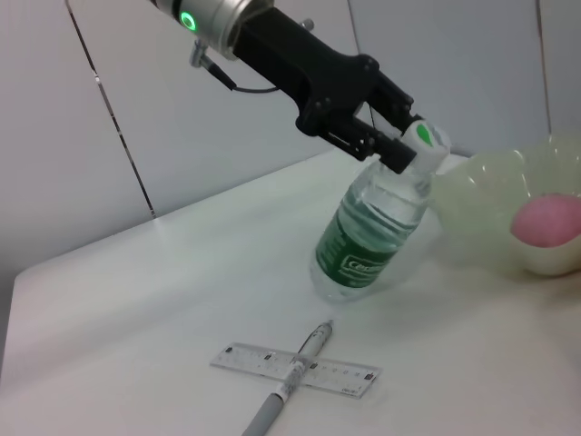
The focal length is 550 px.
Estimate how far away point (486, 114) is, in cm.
67.0
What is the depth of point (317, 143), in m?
0.923
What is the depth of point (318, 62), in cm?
35.6
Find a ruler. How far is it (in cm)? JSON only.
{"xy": [331, 376], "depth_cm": 38.5}
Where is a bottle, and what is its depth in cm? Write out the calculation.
Location: (384, 204)
Edges: (349, 189), (409, 234)
Apparent size = sqrt((409 - 349)^2 + (234 - 189)^2) = 75 px
Actual size: about 5.6 cm
Depth = focal length * actual size / apparent size = 550 * 5.6 / 75 = 41.1 cm
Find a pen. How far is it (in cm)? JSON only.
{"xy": [270, 409], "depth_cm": 37.0}
